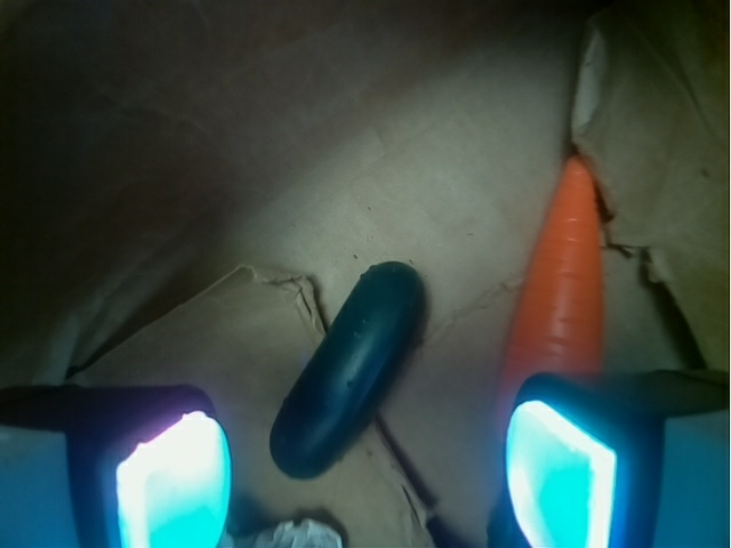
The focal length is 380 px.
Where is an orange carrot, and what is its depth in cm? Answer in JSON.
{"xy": [554, 337], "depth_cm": 10.7}
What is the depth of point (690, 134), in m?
0.113
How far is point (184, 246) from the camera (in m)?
0.130
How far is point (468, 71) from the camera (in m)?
0.123
